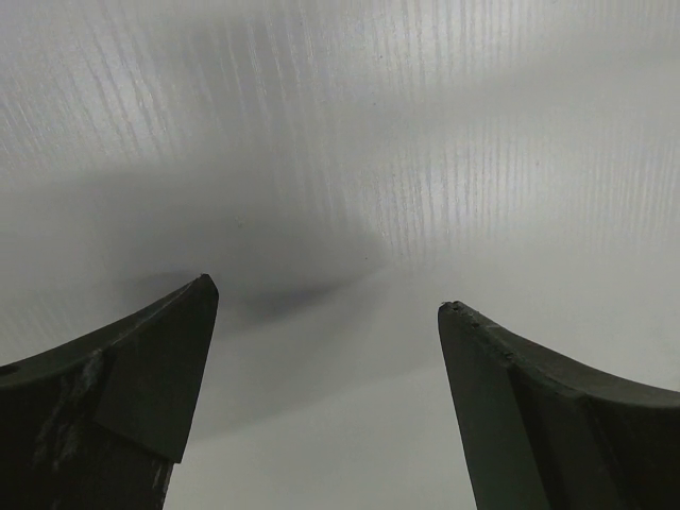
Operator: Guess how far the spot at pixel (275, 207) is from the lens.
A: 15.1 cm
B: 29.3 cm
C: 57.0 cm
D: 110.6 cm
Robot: A
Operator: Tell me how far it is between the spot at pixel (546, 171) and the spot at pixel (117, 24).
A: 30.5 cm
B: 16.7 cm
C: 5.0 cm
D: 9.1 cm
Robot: B
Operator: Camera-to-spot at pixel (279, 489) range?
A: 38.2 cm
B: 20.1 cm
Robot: B
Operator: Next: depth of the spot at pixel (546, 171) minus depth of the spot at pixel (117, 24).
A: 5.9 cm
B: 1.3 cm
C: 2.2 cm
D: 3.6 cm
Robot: A
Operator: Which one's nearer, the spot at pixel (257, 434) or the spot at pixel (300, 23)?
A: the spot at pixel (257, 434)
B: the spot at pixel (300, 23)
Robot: B
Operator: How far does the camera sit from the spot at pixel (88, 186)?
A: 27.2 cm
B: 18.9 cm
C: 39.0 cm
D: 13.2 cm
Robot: D
